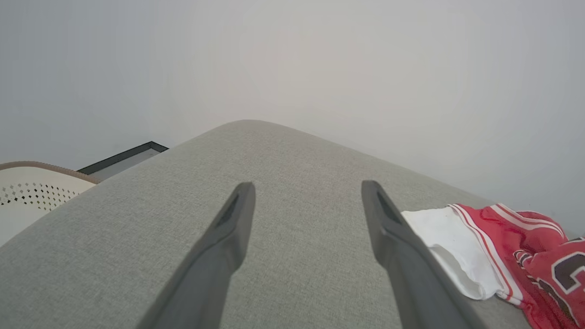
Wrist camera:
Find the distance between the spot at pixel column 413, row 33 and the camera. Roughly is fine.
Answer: ~53 cm
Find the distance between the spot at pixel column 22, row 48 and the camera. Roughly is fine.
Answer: ~56 cm
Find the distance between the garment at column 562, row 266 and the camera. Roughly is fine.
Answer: ~23 cm
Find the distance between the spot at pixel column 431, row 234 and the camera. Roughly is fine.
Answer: ~32 cm
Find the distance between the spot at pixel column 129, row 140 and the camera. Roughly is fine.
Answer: ~95 cm
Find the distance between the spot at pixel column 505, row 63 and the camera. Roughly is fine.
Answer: ~50 cm
